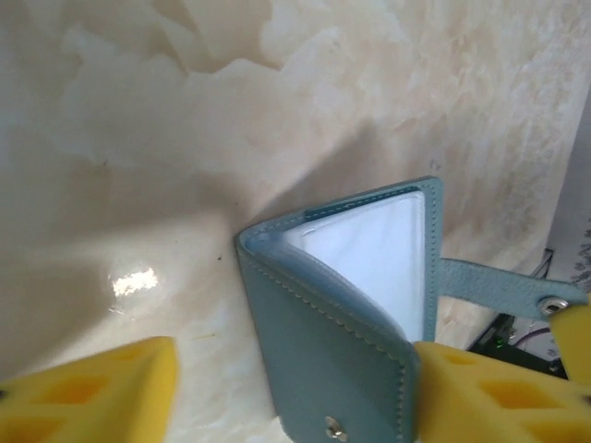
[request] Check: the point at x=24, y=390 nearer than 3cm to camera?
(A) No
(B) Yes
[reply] A
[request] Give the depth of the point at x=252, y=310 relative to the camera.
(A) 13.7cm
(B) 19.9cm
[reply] A
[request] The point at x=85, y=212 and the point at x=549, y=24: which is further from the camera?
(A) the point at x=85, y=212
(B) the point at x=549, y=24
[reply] B
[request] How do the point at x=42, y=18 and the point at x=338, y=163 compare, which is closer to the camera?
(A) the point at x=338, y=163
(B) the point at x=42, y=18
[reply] B
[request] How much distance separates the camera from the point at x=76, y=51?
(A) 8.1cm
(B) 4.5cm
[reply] A
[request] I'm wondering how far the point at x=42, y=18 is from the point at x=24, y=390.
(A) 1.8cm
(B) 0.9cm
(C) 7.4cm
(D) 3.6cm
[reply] C
